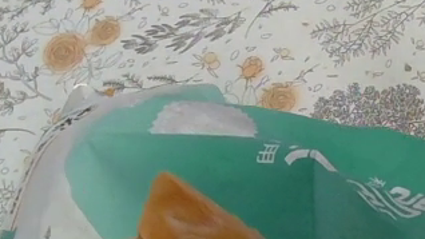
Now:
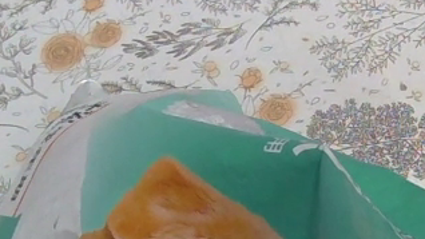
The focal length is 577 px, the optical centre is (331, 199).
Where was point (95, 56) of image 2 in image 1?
[96, 55]
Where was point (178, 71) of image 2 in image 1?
[178, 65]
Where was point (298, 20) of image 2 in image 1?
[297, 4]
